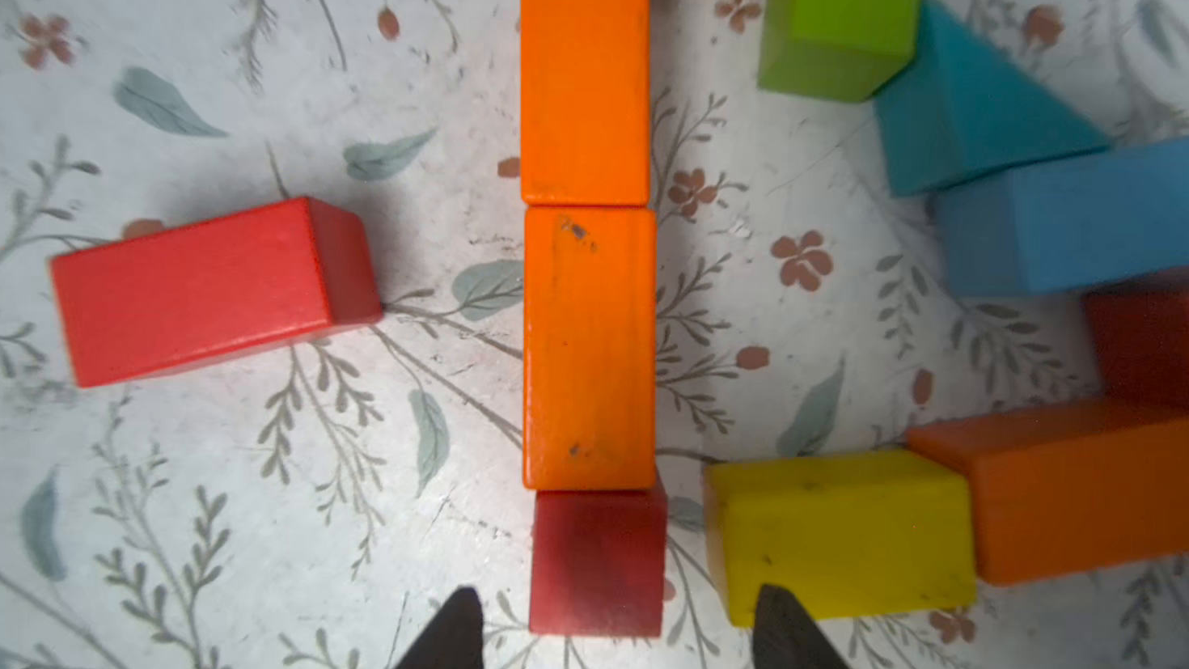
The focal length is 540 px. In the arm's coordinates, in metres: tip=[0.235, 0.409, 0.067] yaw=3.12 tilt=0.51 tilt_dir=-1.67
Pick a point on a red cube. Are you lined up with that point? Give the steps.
Red cube: at (600, 531)
Spot straight below the gripper: (626, 563)
Gap right in the image ≈ -0.005 m
Gap up in the image ≈ 0.007 m
Image right, in the arm's axes = (cos(yaw), sin(yaw)) = (cos(3.12), sin(3.12)) = (-1.000, 0.022)
Image up, in the arm's axes = (-sin(yaw), cos(yaw)) = (-0.022, -1.000)
Move = gap right × image right + gap up × image up = -0.005 × (-1.000, 0.022) + 0.007 × (-0.022, -1.000) = (0.005, -0.007) m
Target = tip + move = (0.235, 0.409) + (0.005, -0.007) = (0.240, 0.402) m
Length of the move = √(0.005² + (-0.007)²) = 0.009 m
Lined up (within 0.02 m)? 0.009 < 0.02, so yes
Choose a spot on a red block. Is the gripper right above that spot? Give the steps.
Red block: at (179, 298)
Spot straight below the gripper: (626, 563)
Gap right in the image ≈ -0.097 m
Gap up in the image ≈ 0.054 m
Image right, in the arm's axes = (cos(yaw), sin(yaw)) = (cos(3.12), sin(3.12)) = (-1.000, 0.022)
Image up, in the arm's axes = (-sin(yaw), cos(yaw)) = (-0.022, -1.000)
Move = gap right × image right + gap up × image up = -0.097 × (-1.000, 0.022) + 0.054 × (-0.022, -1.000) = (0.096, -0.056) m
Target = tip + move = (0.235, 0.409) + (0.096, -0.056) = (0.331, 0.353) m
Length of the move = √(0.096² + (-0.056)²) = 0.111 m
Lined up (within 0.02 m)? 0.111 ≥ 0.02, so no
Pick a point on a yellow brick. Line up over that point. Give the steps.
Yellow brick: at (843, 528)
Spot straight below the gripper: (626, 563)
Gap right in the image ≈ 0.050 m
Gap up in the image ≈ 0.006 m
Image right, in the arm's axes = (cos(yaw), sin(yaw)) = (cos(3.12), sin(3.12)) = (-1.000, 0.022)
Image up, in the arm's axes = (-sin(yaw), cos(yaw)) = (-0.022, -1.000)
Move = gap right × image right + gap up × image up = 0.050 × (-1.000, 0.022) + 0.006 × (-0.022, -1.000) = (-0.050, -0.005) m
Target = tip + move = (0.235, 0.409) + (-0.050, -0.005) = (0.185, 0.404) m
Length of the move = √((-0.050)² + (-0.005)²) = 0.050 m
Lined up before the move (within 0.02 m)? 0.050 ≥ 0.02, so no
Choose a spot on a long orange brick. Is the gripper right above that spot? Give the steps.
Long orange brick: at (590, 255)
Spot straight below the gripper: (626, 563)
Gap right in the image ≈ -0.008 m
Gap up in the image ≈ 0.064 m
Image right, in the arm's axes = (cos(yaw), sin(yaw)) = (cos(3.12), sin(3.12)) = (-1.000, 0.022)
Image up, in the arm's axes = (-sin(yaw), cos(yaw)) = (-0.022, -1.000)
Move = gap right × image right + gap up × image up = -0.008 × (-1.000, 0.022) + 0.064 × (-0.022, -1.000) = (0.007, -0.064) m
Target = tip + move = (0.235, 0.409) + (0.007, -0.064) = (0.242, 0.345) m
Length of the move = √(0.007² + (-0.064)²) = 0.064 m
Lined up (within 0.02 m)? 0.064 ≥ 0.02, so no
